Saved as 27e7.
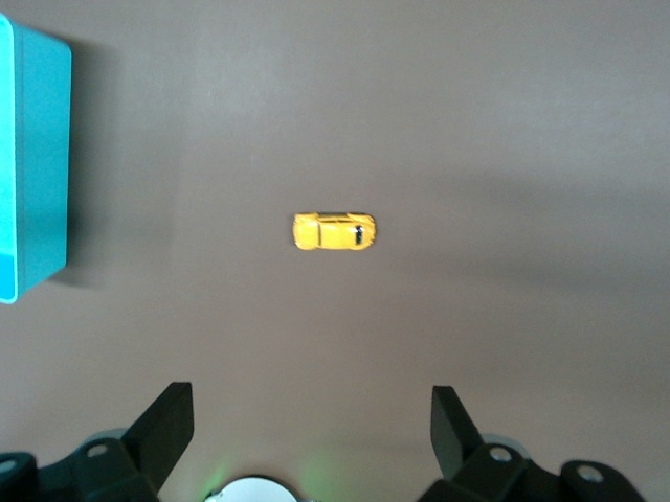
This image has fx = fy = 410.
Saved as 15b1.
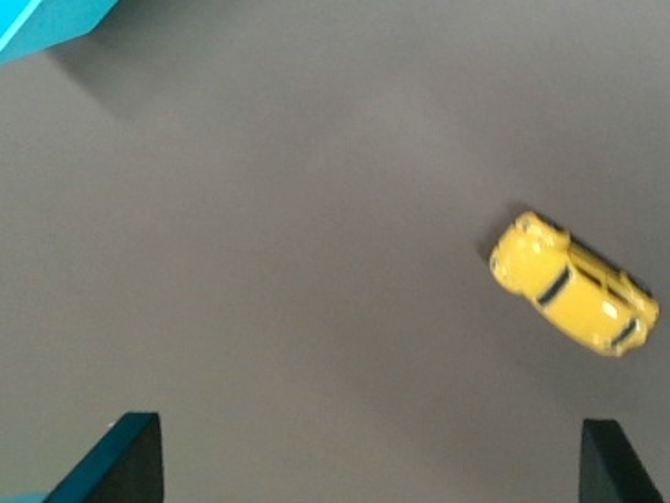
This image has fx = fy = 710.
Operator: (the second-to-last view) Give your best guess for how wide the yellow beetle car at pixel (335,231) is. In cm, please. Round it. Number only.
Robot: 5
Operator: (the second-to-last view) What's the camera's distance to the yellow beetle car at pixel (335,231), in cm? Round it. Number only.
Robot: 53
